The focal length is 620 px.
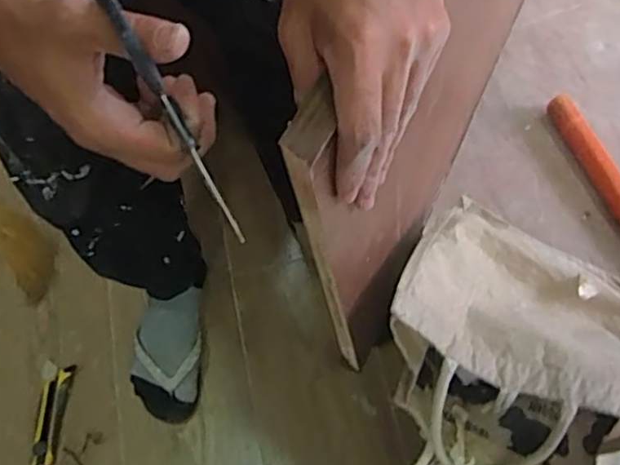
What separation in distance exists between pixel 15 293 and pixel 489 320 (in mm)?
900

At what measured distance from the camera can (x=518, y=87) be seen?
717 mm

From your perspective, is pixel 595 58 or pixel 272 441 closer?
pixel 595 58

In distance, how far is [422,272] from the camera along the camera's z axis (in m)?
0.478

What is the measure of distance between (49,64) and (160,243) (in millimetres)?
549

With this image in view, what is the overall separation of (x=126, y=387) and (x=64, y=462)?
133mm

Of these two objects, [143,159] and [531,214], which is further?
[531,214]

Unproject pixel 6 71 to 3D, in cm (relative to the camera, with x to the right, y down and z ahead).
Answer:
(-16.1, -8.7, 36.2)

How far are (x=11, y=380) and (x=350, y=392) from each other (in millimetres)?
541

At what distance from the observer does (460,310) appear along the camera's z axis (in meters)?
0.483

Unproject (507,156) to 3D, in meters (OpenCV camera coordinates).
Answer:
(0.221, -0.085, 0.679)

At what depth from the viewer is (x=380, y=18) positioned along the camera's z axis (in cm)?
30.3

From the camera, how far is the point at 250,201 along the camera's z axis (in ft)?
3.600

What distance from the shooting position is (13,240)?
1.159 m

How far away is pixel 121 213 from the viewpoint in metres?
0.814

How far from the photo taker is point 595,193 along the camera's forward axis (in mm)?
637

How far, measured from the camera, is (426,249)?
49.7cm

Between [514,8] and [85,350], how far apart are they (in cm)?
82.3

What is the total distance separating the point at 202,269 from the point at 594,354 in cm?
71.9

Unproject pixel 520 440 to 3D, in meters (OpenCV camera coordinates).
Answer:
(0.176, 0.175, 0.502)

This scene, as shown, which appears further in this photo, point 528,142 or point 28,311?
point 28,311

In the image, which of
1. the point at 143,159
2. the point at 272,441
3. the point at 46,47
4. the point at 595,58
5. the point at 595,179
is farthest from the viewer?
the point at 272,441

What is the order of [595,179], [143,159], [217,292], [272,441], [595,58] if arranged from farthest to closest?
[217,292], [272,441], [595,58], [595,179], [143,159]
